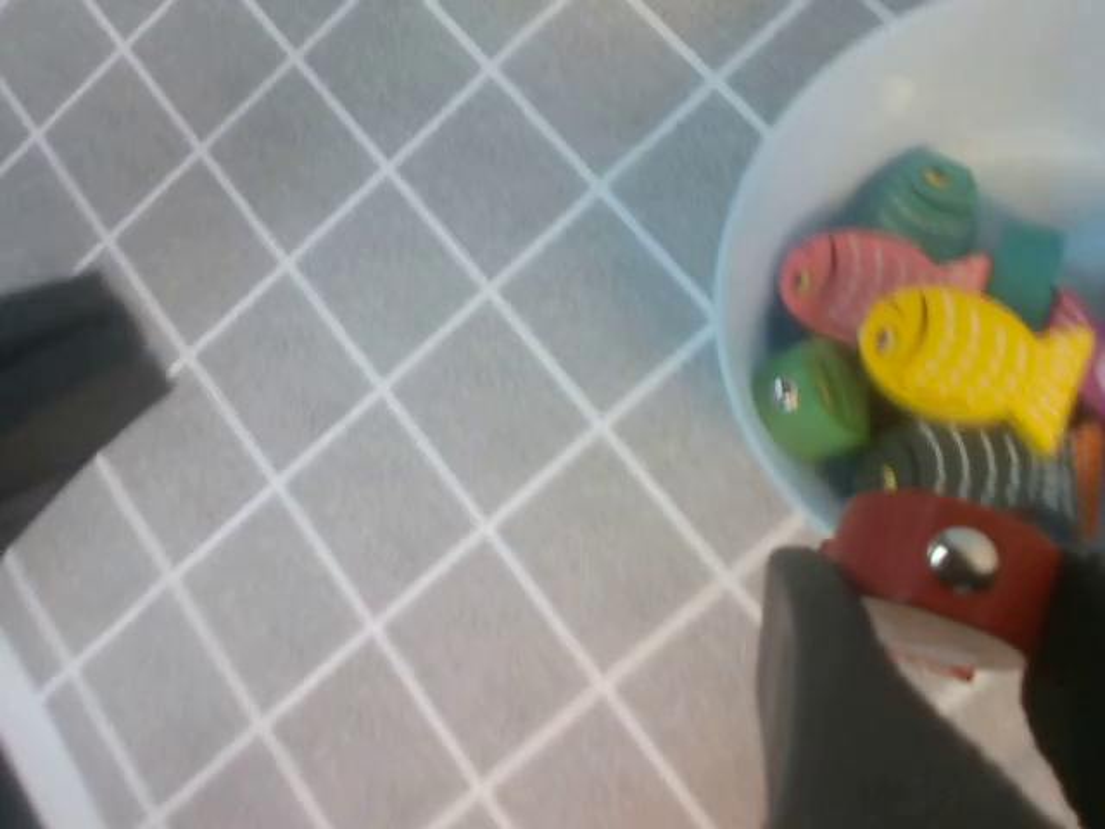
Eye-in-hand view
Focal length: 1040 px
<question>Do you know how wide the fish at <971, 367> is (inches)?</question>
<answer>About 1 inch</answer>
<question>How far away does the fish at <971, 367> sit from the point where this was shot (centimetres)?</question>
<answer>About 20 centimetres</answer>
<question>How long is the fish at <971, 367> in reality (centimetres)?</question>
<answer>About 4 centimetres</answer>
